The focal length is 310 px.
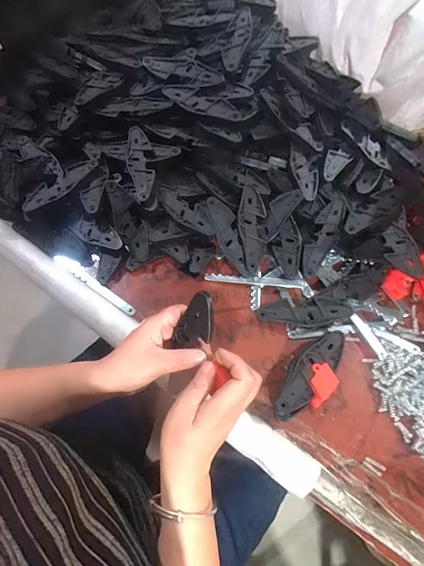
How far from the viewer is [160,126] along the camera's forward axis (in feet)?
1.529

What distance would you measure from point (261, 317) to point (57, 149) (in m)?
0.427

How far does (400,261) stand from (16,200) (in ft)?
1.814

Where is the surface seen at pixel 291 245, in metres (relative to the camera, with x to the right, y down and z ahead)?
(0.116, -0.055, 0.464)

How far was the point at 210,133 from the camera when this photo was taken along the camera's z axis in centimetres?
46.8

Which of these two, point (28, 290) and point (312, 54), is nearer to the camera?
point (312, 54)

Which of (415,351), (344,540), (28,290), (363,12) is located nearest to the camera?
(415,351)

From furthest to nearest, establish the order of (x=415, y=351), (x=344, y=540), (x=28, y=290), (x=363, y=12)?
1. (x=28, y=290)
2. (x=344, y=540)
3. (x=363, y=12)
4. (x=415, y=351)

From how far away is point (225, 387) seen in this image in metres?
0.297

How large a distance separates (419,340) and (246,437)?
0.276m

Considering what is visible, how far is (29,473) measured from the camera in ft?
0.781

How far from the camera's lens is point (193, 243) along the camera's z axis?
0.488m

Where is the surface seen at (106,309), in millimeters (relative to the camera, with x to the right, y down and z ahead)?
(-151, 38, 439)

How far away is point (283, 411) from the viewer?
0.374m

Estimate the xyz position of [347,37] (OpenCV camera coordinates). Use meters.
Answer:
(0.209, -0.379, 0.492)

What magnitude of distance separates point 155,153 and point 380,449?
491 mm

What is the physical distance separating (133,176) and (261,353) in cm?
31.3

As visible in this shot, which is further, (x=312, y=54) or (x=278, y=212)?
(x=312, y=54)

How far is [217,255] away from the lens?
1.587 ft

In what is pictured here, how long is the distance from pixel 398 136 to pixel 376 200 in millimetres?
122

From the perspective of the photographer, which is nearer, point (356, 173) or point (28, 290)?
point (356, 173)

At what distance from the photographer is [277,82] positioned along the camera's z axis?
483 millimetres

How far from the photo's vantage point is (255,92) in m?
0.476
